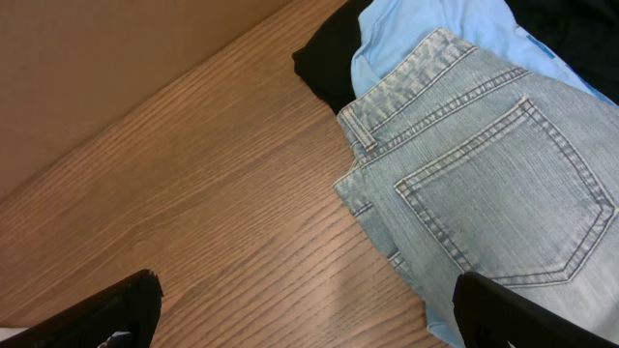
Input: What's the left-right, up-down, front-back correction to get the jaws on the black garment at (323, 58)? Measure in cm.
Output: right by 1.6 cm / up by 4.3 cm / forward by 29.1 cm
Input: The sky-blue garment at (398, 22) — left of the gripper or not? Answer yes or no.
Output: no
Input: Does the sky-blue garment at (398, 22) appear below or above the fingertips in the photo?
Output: above
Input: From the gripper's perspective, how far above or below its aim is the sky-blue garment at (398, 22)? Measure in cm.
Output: up by 7.8 cm
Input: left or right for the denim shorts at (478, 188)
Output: right
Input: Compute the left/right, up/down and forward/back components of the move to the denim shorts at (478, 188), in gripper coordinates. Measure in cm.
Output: right by 14.0 cm / down by 4.7 cm / forward by 15.6 cm
